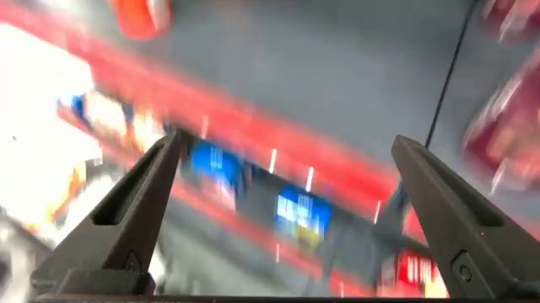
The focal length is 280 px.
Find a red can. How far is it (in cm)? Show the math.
Position in the image: (138, 17)
Opposite edges: (117, 20), (171, 20)
Apparent span = 171 - 117 = 54 px
True span ≈ 6.0 cm
Depth = focal length * true span / apparent span = 280 * 6.0 / 54 = 31.1 cm
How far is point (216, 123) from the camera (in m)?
0.28
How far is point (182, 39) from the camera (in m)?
0.29
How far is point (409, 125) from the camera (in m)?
0.23
